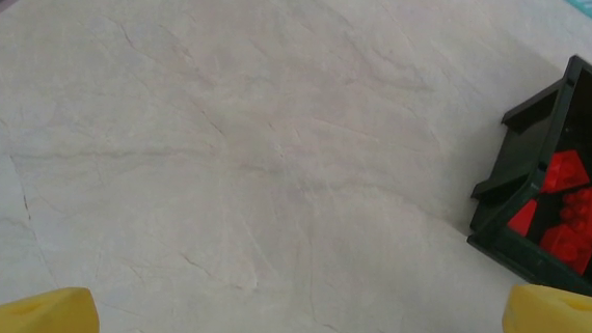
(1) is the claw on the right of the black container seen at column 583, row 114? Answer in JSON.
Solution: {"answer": false}
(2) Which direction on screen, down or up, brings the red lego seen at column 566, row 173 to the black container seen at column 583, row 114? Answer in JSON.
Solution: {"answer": "up"}
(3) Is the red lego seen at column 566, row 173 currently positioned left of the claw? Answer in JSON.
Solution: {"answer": false}
